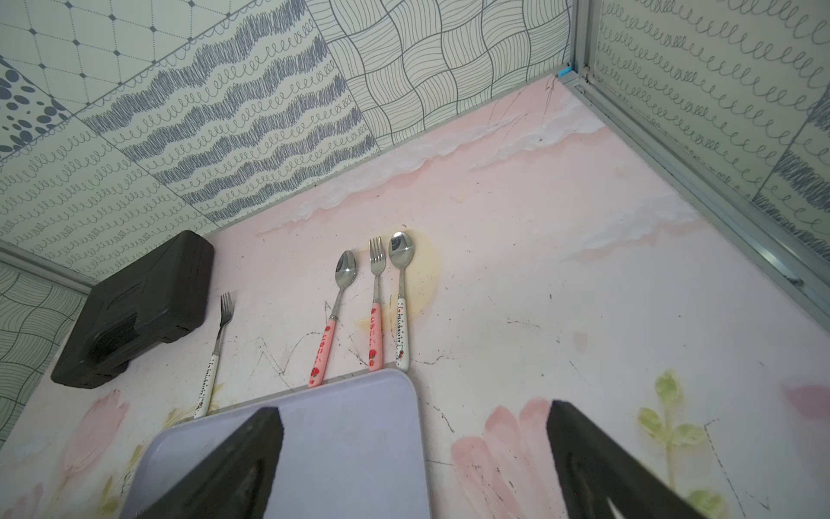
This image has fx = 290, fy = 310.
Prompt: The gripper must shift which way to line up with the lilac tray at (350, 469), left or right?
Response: Left

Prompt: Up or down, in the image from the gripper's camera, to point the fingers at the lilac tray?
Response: Down

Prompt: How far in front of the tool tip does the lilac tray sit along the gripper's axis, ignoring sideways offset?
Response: 10.5cm

